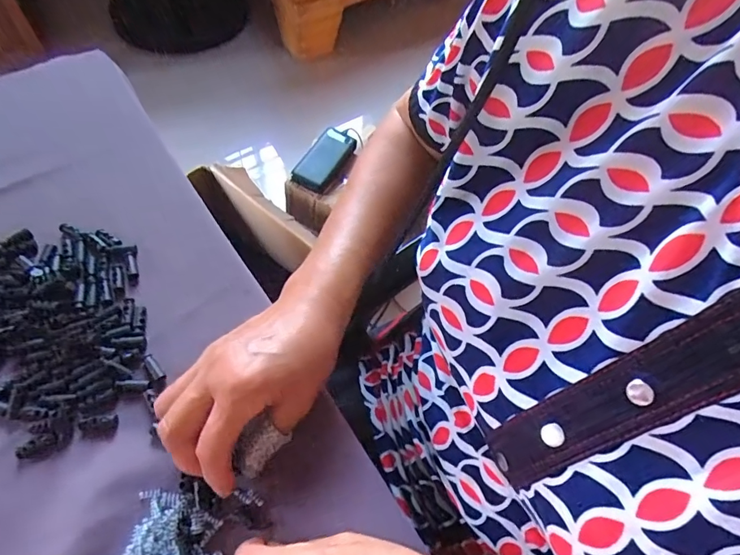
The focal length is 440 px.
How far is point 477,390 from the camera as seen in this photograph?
242mm

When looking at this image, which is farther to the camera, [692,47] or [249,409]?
[249,409]

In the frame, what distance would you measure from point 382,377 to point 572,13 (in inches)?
12.81

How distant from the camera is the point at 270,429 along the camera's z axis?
0.949 feet

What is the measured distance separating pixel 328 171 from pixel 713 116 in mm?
792

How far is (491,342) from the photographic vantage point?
0.232 m

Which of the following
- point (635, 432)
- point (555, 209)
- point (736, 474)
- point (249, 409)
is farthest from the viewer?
point (249, 409)

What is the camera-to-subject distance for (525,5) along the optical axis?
0.690ft

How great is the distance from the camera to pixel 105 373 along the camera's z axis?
13.10 inches

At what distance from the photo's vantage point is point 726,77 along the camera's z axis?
157mm

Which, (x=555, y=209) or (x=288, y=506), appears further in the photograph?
(x=288, y=506)

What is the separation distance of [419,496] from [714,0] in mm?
355

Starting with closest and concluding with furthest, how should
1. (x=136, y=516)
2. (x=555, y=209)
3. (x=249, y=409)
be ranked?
1. (x=555, y=209)
2. (x=249, y=409)
3. (x=136, y=516)

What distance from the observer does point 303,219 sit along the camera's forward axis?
1.035 meters

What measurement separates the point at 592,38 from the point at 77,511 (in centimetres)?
39.7

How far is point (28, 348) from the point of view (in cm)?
34.0

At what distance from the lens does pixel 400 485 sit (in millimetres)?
389

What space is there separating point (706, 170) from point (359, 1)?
170.5 centimetres

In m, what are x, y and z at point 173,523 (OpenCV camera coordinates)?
(-0.127, 0.159, 0.289)

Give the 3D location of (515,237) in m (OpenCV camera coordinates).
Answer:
(0.073, -0.020, 0.221)

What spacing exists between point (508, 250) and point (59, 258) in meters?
0.372

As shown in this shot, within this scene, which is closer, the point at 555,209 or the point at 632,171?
the point at 632,171

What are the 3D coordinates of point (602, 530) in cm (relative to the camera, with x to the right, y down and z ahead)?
(9.7, 10.6, 18.6)
